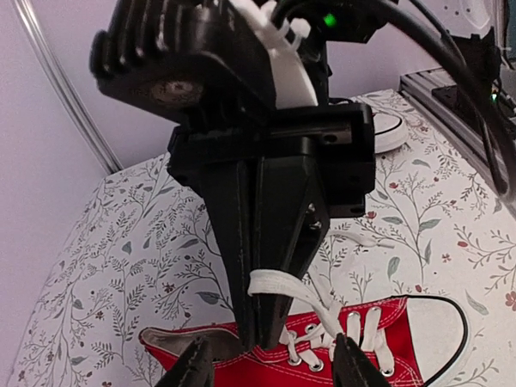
- Check the distance from my fingertips to the shoe near column 300, row 383.
- About 10.2 cm
